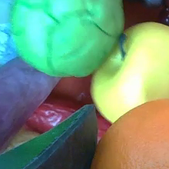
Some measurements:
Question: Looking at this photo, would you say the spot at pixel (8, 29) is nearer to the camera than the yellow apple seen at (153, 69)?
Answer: no

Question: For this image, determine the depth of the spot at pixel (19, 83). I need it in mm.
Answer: About 221 mm from the camera.

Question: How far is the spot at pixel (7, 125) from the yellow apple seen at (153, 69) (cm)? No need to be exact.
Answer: The distance is about 9 cm.

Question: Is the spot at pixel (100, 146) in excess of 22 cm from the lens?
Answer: no

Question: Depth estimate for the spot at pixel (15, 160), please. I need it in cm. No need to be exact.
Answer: Looks like 9 cm.

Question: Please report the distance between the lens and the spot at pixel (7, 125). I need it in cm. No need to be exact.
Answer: 21 cm, roughly.

